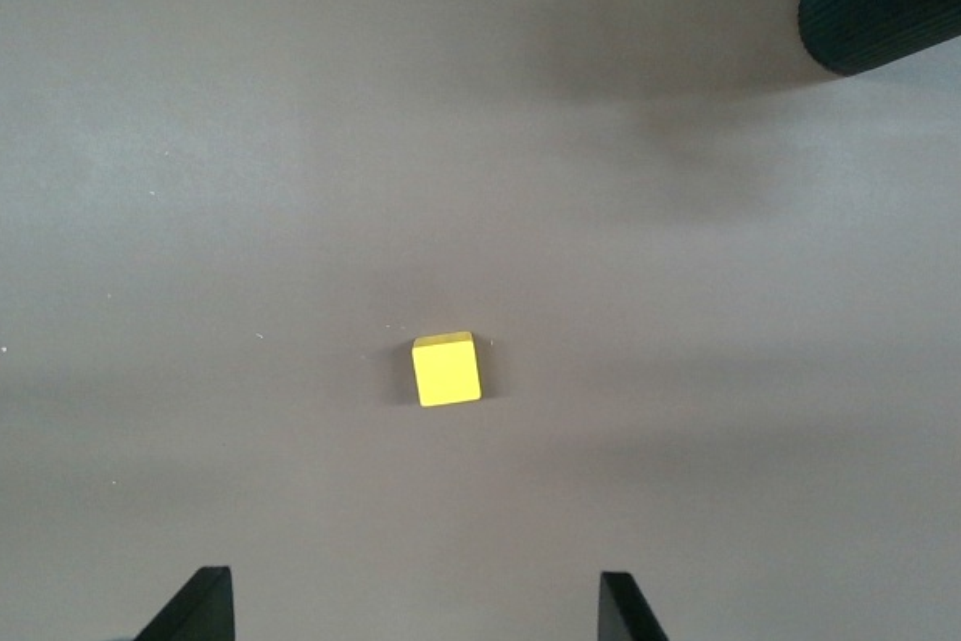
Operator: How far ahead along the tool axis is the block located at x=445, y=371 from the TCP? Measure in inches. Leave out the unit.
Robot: 13
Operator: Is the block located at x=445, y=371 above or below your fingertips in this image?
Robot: above
